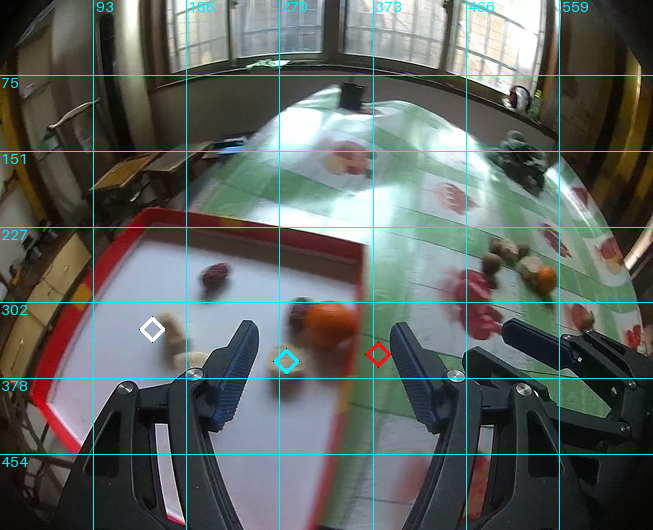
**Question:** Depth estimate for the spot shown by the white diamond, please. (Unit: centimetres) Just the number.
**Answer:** 17.7

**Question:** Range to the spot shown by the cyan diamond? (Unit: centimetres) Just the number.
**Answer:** 15.9

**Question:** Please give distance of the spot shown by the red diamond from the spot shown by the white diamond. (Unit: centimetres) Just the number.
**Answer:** 19.3

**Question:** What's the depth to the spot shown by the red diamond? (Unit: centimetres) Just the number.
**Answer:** 18.9

